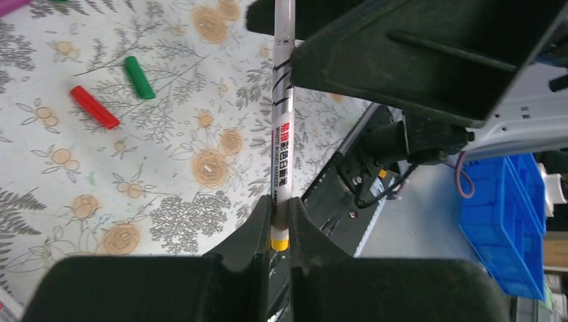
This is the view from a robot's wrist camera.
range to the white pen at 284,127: 13.0 centimetres.
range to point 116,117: 26.0 centimetres.
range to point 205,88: 32.3 centimetres.
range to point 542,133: 35.0 centimetres.
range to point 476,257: 70.8 centimetres.
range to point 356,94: 10.8 centimetres.
